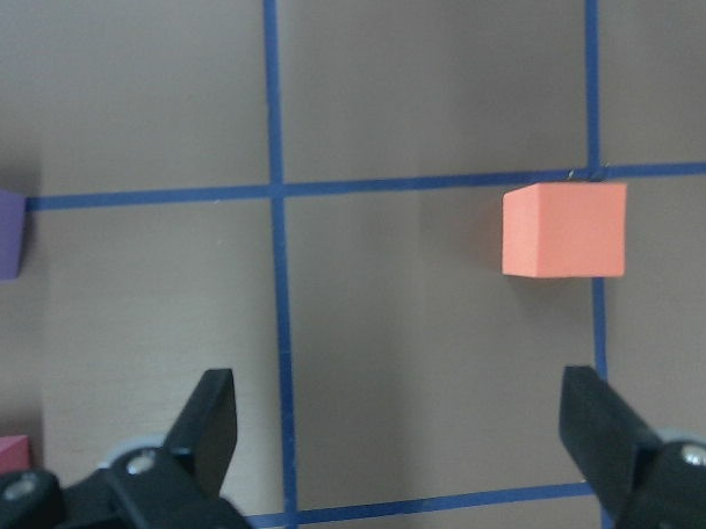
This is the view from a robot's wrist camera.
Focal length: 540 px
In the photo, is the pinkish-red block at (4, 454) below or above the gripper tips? The pinkish-red block at (4, 454) appears below the gripper tips in the photo.
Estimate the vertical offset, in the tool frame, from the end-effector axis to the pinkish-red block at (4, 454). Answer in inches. Shift 5.3 in down.
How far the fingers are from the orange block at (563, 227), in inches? Around 9.3 in, I'd say.
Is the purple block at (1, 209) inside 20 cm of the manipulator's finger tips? No.
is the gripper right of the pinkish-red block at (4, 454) Yes.
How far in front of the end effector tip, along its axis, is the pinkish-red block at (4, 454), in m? 0.165 m along the approach axis.
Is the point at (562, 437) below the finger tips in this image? Yes.
